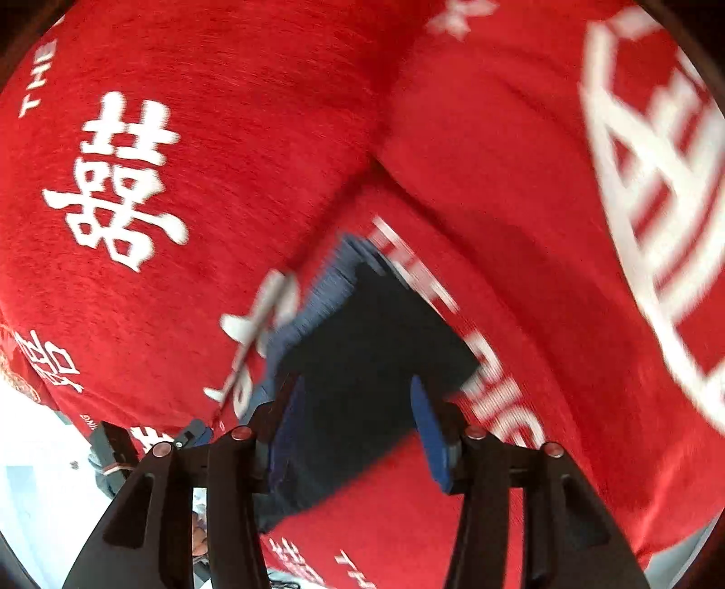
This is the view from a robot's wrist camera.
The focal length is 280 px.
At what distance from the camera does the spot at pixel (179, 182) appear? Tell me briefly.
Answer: It's roughly 8.5 inches from the lens.
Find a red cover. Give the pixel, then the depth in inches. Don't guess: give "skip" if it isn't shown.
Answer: (499, 181), 6.0 inches
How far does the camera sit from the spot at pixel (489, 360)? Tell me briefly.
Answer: The camera is 6.4 inches from the spot at pixel (489, 360).
